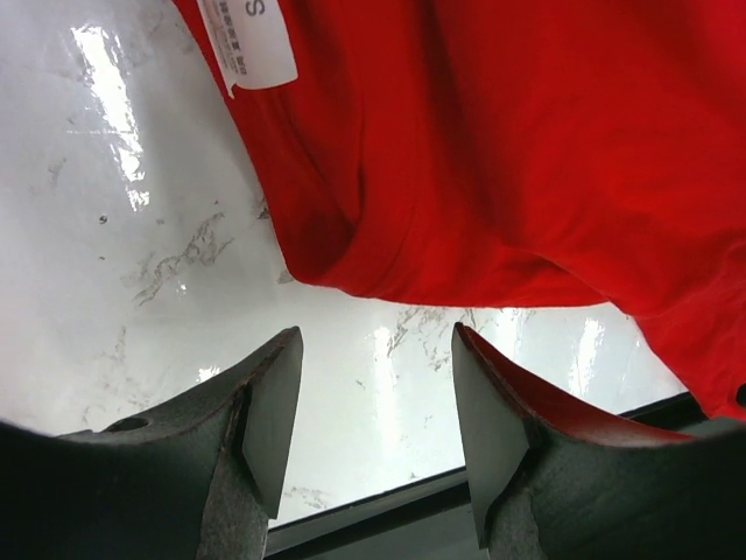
To place the small white label at the red cloth at column 464, row 152, the robot would have to move it horizontally to the right in the image.
Compared with the red cloth at column 464, row 152, the small white label is, in distance from the camera, closer.
